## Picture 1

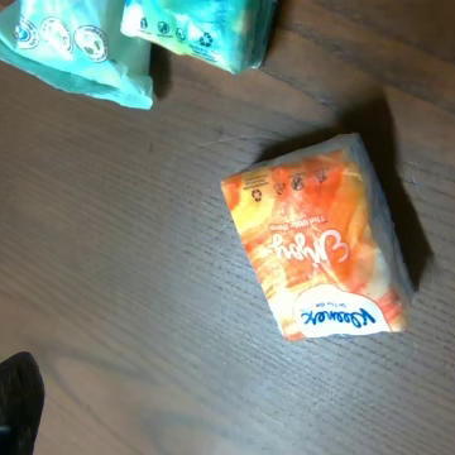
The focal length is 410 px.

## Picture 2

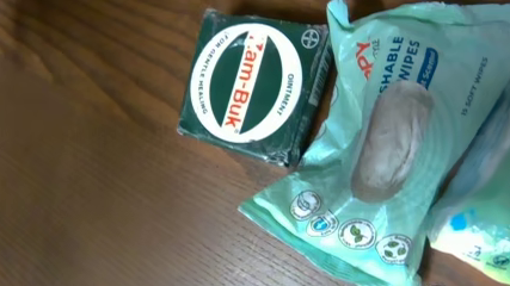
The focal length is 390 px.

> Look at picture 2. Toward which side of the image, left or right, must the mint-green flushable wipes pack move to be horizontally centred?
left
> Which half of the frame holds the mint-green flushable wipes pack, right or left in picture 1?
left
